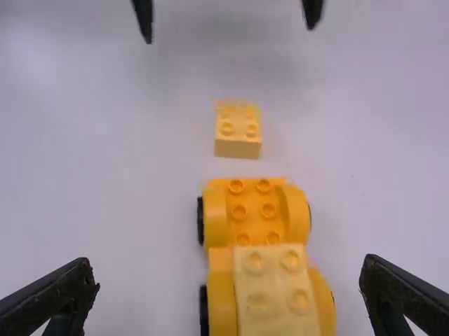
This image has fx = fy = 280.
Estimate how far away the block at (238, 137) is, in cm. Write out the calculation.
Physical size ≈ 4.0 cm
Opposite edges: (237, 157), (240, 103)
Apparent size = √((240 − 237)² + (157 − 103)²) = 54 px
Distance = focal length × physical size / apparent size = 280 × 4.0 / 54 = 20.7 cm
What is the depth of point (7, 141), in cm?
18.9
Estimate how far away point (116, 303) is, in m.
0.141
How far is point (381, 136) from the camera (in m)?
0.223
